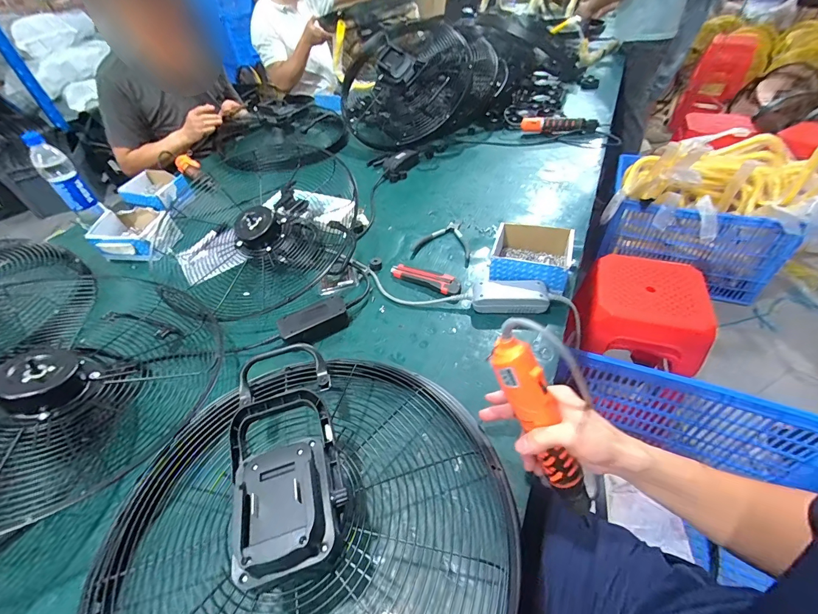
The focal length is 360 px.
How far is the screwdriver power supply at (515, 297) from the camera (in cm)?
62.5
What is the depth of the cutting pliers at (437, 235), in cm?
77.9
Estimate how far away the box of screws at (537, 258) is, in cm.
66.8
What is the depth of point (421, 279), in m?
0.682
